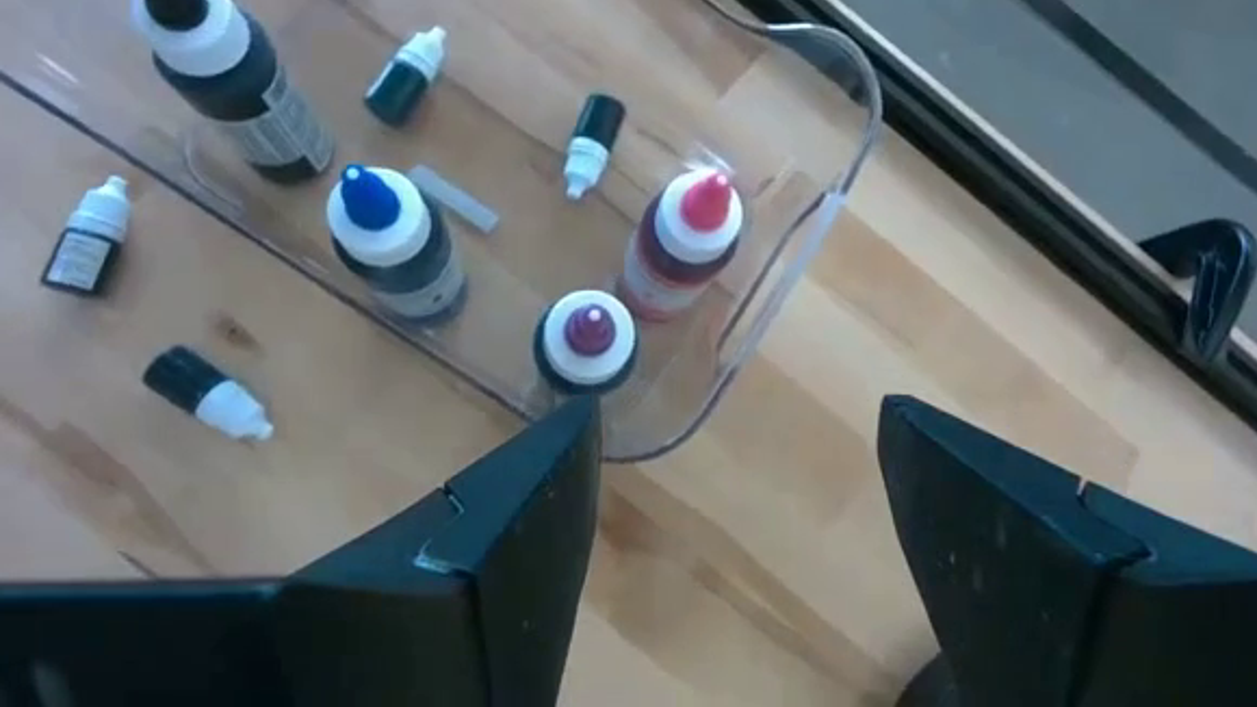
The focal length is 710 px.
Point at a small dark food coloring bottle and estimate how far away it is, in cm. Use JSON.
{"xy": [219, 66], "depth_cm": 22.3}
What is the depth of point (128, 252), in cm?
28.3
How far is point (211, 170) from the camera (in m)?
0.296
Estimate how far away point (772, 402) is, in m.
0.324
